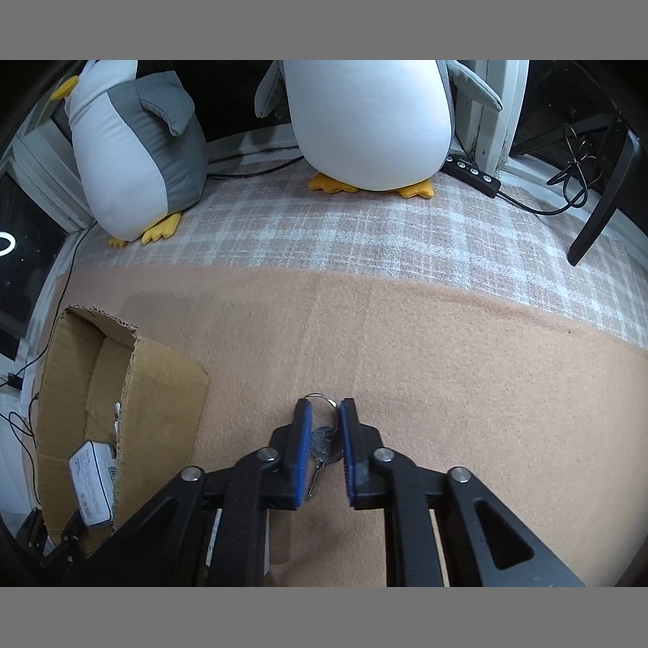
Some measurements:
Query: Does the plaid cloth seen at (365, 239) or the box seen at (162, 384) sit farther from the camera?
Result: the plaid cloth
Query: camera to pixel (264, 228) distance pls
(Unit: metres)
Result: approximately 0.18 metres
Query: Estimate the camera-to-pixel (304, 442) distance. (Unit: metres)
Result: approximately 0.09 metres
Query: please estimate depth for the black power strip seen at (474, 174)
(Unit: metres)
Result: approximately 0.16 metres
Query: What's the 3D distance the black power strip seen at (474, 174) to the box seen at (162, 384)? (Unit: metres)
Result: approximately 0.28 metres
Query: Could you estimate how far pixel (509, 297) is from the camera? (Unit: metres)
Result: approximately 0.13 metres
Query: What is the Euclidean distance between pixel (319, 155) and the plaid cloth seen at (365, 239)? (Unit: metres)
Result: approximately 0.07 metres
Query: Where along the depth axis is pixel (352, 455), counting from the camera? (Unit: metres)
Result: approximately 0.08 metres
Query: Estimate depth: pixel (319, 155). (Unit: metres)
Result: approximately 0.15 metres
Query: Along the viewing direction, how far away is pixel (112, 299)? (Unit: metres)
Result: approximately 0.20 metres
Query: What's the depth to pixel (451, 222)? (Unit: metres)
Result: approximately 0.16 metres
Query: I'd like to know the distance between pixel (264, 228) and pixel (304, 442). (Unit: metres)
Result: approximately 0.17 metres
